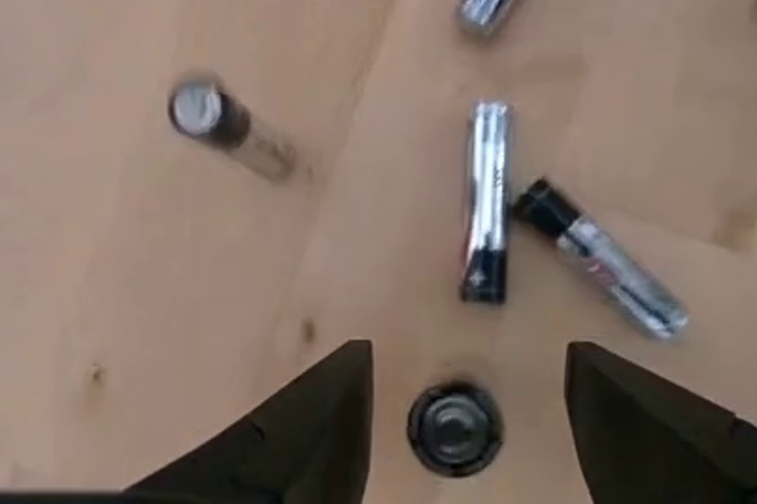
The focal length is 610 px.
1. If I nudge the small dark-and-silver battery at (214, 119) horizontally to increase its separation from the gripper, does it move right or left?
left
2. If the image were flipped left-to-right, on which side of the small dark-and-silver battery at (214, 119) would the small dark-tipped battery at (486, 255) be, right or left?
left
